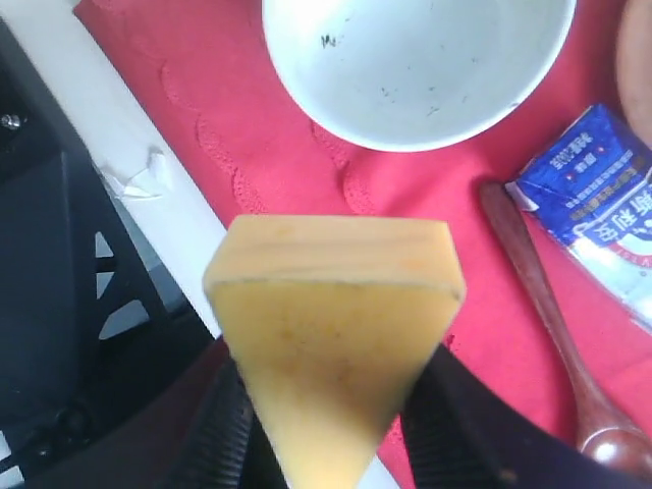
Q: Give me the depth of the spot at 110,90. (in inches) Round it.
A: The depth is 12 in.
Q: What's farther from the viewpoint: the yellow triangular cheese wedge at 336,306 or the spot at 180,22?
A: I'd go with the spot at 180,22.
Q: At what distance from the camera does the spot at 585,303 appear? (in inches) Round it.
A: About 10 in.
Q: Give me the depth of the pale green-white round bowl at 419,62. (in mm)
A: 255 mm, roughly.
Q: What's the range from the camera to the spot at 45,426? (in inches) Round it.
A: The spot at 45,426 sits about 13 in away.
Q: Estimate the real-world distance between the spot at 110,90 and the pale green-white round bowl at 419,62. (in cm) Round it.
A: Straight line: 18 cm.
